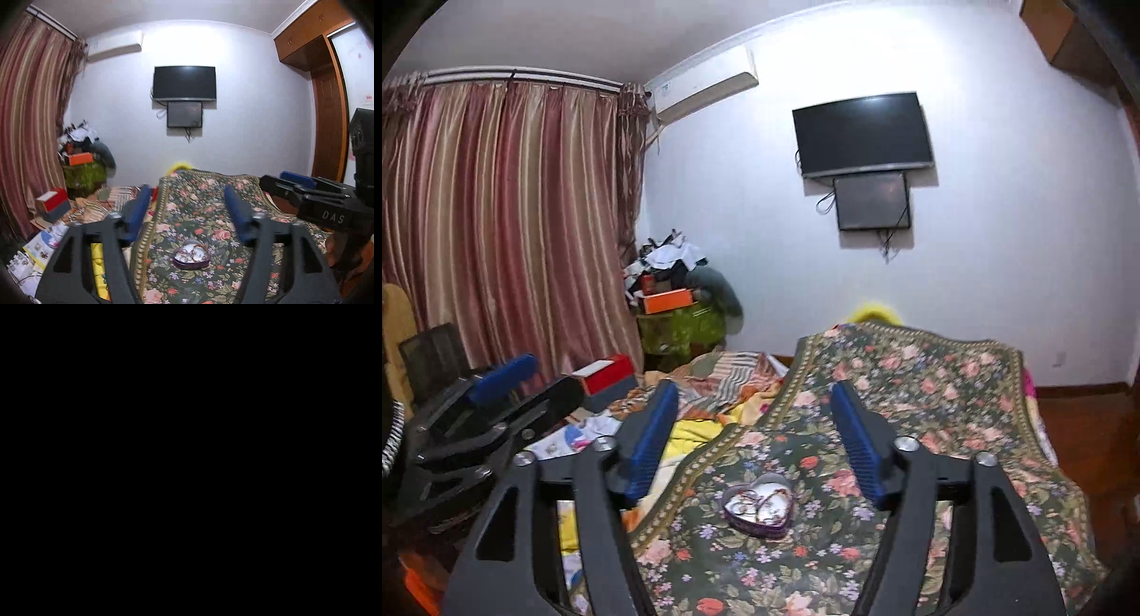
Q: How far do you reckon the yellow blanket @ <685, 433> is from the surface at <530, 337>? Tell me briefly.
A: The distance is about 1.37 meters.
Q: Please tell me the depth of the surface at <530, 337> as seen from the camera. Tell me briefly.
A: The surface at <530, 337> sits about 1.35 meters away.
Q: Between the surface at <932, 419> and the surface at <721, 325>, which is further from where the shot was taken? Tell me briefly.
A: The more distant is the surface at <721, 325>.
